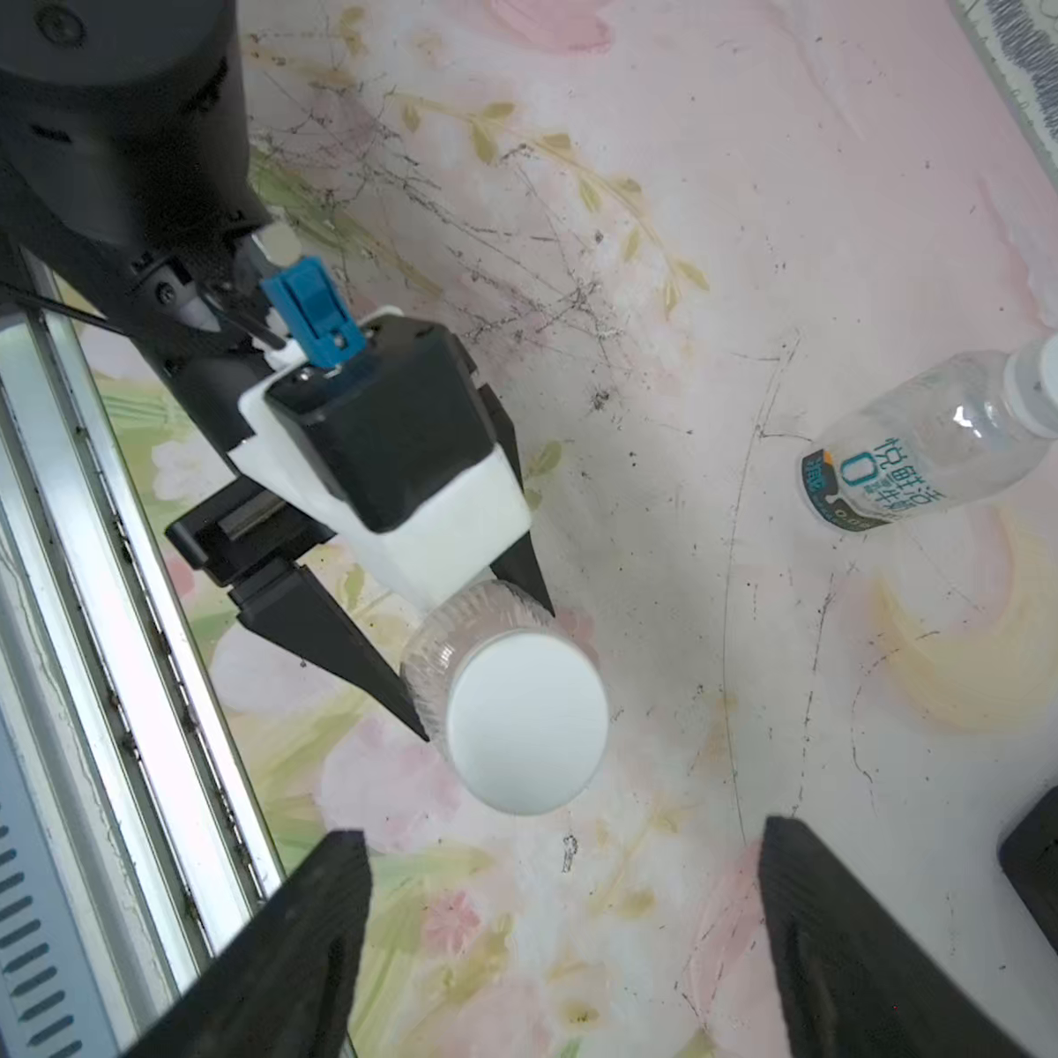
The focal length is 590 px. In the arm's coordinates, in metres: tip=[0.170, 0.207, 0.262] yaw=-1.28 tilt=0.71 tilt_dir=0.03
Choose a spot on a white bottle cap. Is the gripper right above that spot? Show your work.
White bottle cap: at (526, 724)
Going straight down, the gripper lands at: (521, 794)
Offset right in the picture ≈ 0.000 m
Offset up in the picture ≈ 0.015 m
Picture right, in the arm's axes = (cos(yaw), sin(yaw)) = (cos(-1.28), sin(-1.28)) = (0.287, -0.958)
Picture up, in the arm's axes = (-sin(yaw), cos(yaw)) = (0.958, 0.287)
Move = offset right · picture right + offset up · picture up = 0.000 · (0.287, -0.958) + 0.015 · (0.958, 0.287) = (0.014, 0.004) m
New position = tip + move = (0.170, 0.207) + (0.014, 0.004) = (0.184, 0.211) m
Length of the move = √(0.014² + 0.004²) = 0.015 m
Lined up (within 0.02 m)? 0.015 < 0.02, so yes
